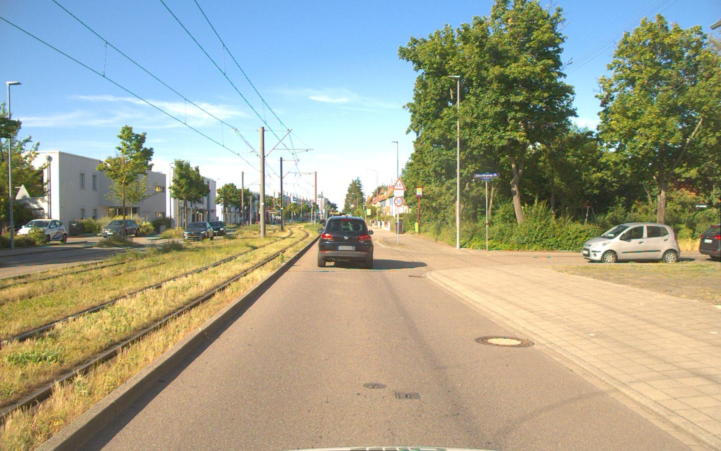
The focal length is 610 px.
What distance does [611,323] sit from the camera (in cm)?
891

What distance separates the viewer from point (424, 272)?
1931 cm

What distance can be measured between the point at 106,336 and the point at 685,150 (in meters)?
31.6

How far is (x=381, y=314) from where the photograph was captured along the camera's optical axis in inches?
401

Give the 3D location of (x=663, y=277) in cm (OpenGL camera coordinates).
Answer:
(693, -123, -1416)

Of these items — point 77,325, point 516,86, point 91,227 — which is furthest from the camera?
point 91,227

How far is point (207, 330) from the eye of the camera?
784 cm

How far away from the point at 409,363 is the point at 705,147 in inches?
1177

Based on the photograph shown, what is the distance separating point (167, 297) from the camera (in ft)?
38.0

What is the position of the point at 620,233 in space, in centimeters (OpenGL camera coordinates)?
(980, -44, -2340)

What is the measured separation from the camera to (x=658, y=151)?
30.7m

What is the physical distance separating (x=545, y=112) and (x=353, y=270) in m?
16.0

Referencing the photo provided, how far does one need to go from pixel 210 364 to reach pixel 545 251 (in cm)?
2605

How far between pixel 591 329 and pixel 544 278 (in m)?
6.39

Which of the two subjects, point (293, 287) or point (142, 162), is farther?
point (142, 162)

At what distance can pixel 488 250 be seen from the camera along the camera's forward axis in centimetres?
3074

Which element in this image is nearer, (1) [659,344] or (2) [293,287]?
(1) [659,344]

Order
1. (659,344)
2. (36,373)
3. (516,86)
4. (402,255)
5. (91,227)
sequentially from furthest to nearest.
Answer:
1. (91,227)
2. (516,86)
3. (402,255)
4. (659,344)
5. (36,373)

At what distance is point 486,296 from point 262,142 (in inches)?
1169

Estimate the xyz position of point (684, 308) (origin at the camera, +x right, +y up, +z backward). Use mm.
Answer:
(4952, -1287, -9454)

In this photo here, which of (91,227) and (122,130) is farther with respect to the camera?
(91,227)

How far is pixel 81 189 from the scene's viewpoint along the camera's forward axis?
6040cm

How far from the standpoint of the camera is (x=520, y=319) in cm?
979
